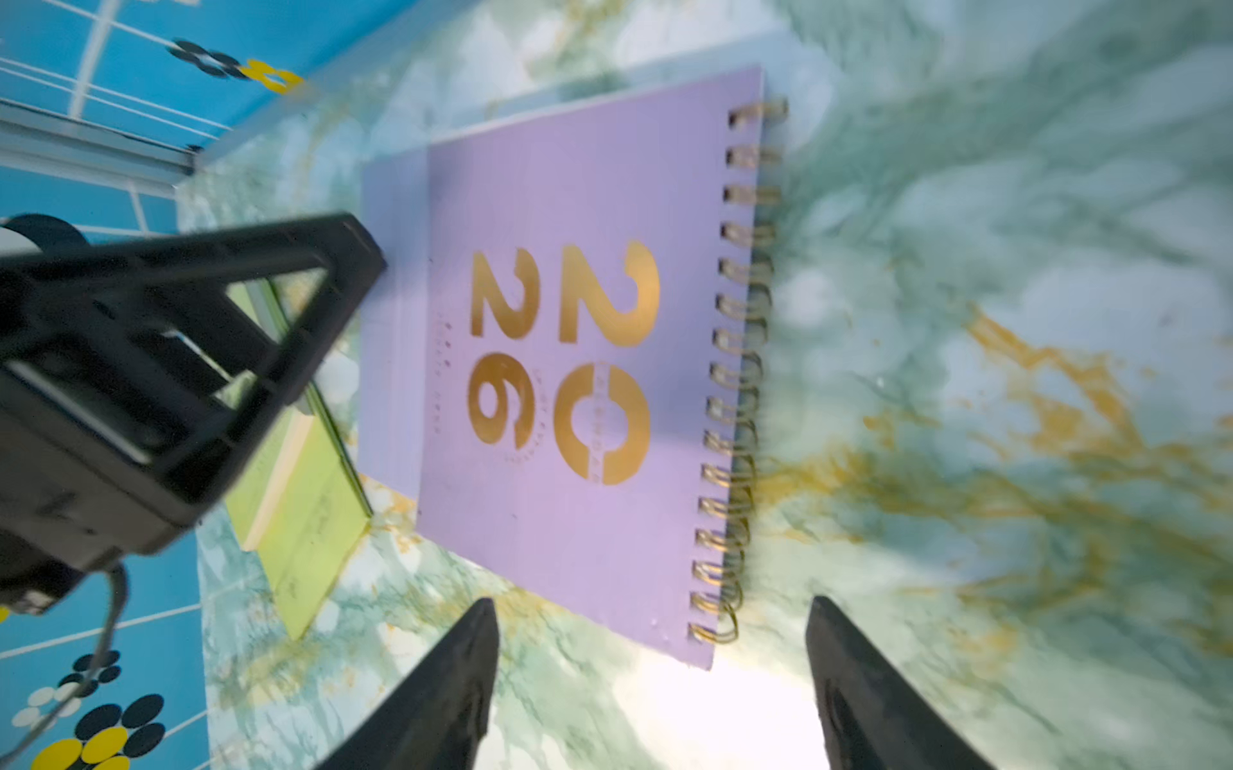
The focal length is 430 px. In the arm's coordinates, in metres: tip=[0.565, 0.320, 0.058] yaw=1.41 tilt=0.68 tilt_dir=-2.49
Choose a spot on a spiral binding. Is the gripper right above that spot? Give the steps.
Spiral binding: at (725, 538)
Going straight down, the gripper lands at: (709, 557)
Gap right in the picture ≈ 0.005 m
Gap up in the picture ≈ 0.006 m
Picture right, in the arm's axes = (cos(yaw), sin(yaw)) = (cos(1.41), sin(1.41)) = (0.160, 0.987)
Picture up, in the arm's axes = (-sin(yaw), cos(yaw)) = (-0.987, 0.160)
Move = gap right × picture right + gap up × picture up = 0.005 × (0.160, 0.987) + 0.006 × (-0.987, 0.160) = (-0.005, 0.006) m
New position = tip + move = (0.565, 0.320) + (-0.005, 0.006) = (0.560, 0.326) m
Distance to move = √((-0.005)² + 0.006²) = 0.008 m
Lined up (within 0.02 m)? 0.008 < 0.02, so yes
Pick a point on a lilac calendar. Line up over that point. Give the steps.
Lilac calendar: at (554, 316)
Going straight down, the gripper lands at: (709, 557)
Gap right in the picture ≈ -0.055 m
Gap up in the picture ≈ 0.069 m
Picture right, in the arm's axes = (cos(yaw), sin(yaw)) = (cos(1.41), sin(1.41)) = (0.160, 0.987)
Picture up, in the arm's axes = (-sin(yaw), cos(yaw)) = (-0.987, 0.160)
Move = gap right × picture right + gap up × picture up = -0.055 × (0.160, 0.987) + 0.069 × (-0.987, 0.160) = (-0.077, -0.043) m
New position = tip + move = (0.565, 0.320) + (-0.077, -0.043) = (0.488, 0.277) m
Distance to move = √((-0.077)² + (-0.043)²) = 0.088 m
Lined up to begin with (within 0.02 m)? 0.088 ≥ 0.02, so no
